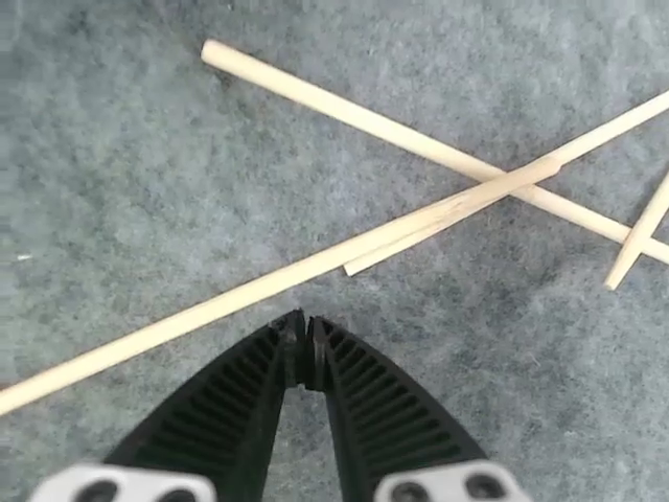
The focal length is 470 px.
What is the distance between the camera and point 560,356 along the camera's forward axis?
0.532 ft

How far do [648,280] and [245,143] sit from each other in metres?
0.147

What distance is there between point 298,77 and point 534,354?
0.384 feet

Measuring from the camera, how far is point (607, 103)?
0.161 metres

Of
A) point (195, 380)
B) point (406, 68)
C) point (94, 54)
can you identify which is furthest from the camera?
point (406, 68)

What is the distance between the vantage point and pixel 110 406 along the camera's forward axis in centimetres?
12.9

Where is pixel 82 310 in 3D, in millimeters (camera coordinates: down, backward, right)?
(16, -126, -70)

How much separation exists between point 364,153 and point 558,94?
0.070 metres

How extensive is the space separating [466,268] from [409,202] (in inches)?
1.14

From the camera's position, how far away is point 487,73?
15.1cm

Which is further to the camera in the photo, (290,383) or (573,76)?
(573,76)

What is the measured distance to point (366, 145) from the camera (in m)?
0.142

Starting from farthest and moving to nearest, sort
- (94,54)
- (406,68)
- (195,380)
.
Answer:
(406,68) > (94,54) > (195,380)

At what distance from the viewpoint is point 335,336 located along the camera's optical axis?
118 millimetres

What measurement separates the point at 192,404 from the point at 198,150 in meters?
0.071

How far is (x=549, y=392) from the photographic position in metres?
0.162

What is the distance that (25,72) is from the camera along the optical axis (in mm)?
119

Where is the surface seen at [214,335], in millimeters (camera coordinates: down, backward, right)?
(24, -134, -37)

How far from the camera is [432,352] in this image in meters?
0.151

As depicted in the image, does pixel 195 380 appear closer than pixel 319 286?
Yes

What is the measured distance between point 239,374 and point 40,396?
2.49 inches

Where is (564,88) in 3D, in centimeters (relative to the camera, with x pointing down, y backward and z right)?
(-5.4, -15.8, 7.3)
